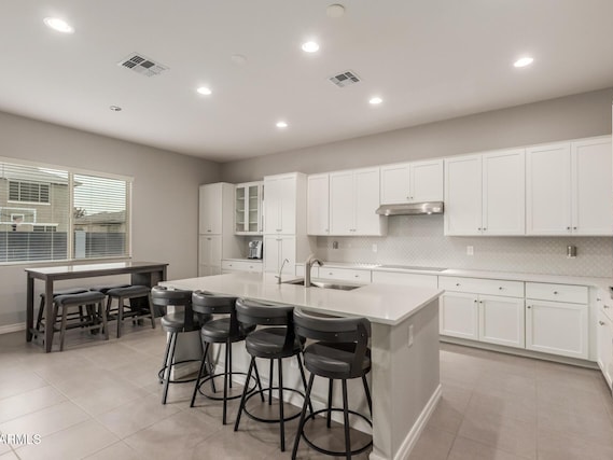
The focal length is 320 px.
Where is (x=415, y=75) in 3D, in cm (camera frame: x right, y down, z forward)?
(112, -159, 332)

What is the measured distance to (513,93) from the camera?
371 centimetres

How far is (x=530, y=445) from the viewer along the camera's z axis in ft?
6.96

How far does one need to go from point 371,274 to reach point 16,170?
5.19 m

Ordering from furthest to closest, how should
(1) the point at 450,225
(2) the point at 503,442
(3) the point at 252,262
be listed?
1. (3) the point at 252,262
2. (1) the point at 450,225
3. (2) the point at 503,442

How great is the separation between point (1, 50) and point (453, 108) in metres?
4.76

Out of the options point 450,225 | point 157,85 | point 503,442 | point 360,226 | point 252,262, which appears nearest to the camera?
point 503,442

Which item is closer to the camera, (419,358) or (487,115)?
(419,358)

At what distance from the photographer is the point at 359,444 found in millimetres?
2109

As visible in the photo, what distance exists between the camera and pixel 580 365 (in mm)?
3335

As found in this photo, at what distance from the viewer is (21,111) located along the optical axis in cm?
435

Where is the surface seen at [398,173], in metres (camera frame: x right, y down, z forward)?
(1.33, -0.81, 4.67)

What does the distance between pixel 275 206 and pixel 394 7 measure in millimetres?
3903

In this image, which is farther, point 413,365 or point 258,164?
point 258,164

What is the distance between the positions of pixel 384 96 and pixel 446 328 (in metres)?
2.95

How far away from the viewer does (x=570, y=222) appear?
3527 mm

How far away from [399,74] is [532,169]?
1.93 metres

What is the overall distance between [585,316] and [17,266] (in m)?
6.98

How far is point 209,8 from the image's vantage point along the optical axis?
7.75 feet

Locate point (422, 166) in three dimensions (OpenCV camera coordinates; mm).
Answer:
(1606, -877, 4447)

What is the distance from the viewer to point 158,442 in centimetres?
214

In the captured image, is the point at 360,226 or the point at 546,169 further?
the point at 360,226

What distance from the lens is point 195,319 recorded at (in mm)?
2694
